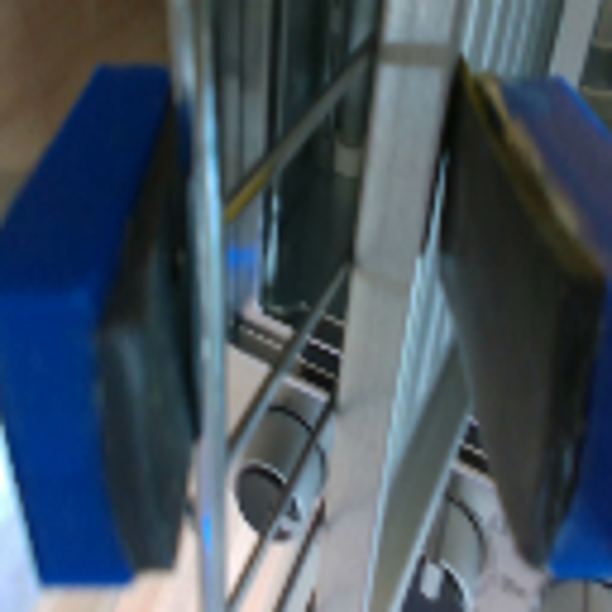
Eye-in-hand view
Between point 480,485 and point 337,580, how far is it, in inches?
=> Approx. 3.9 in
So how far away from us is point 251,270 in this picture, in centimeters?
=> Approx. 24.6 cm
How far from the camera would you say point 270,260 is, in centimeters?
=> Approx. 24.9 cm
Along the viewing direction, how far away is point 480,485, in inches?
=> Approx. 9.1 in
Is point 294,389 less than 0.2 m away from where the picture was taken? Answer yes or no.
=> No
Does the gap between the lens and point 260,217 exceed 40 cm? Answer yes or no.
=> No
